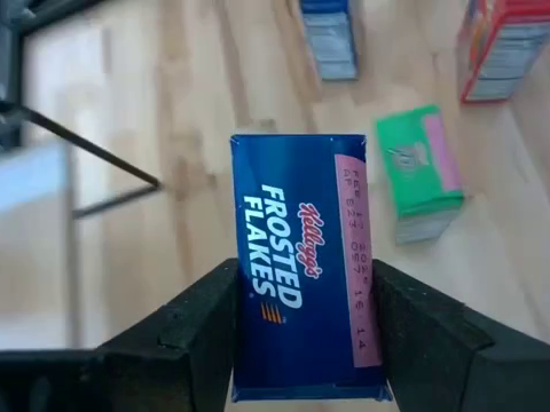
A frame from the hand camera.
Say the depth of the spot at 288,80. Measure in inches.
I'd say 16.8 in.

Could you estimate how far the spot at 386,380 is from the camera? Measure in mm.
Depth: 87 mm.

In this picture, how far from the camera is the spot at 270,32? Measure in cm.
The spot at 270,32 sits about 45.1 cm away.

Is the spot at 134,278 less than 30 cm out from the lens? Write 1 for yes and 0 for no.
0

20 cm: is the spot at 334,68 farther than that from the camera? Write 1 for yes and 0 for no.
1

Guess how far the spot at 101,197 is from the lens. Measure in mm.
Depth: 455 mm.

